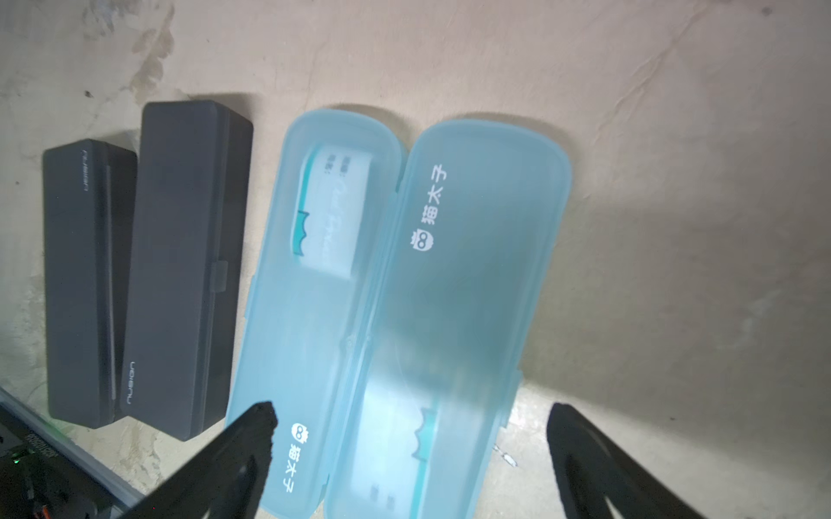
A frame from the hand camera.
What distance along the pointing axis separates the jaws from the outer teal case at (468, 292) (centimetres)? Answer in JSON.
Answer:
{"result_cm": 5.3}
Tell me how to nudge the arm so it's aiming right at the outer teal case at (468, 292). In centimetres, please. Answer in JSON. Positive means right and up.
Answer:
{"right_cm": 2.6, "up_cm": 1.4}
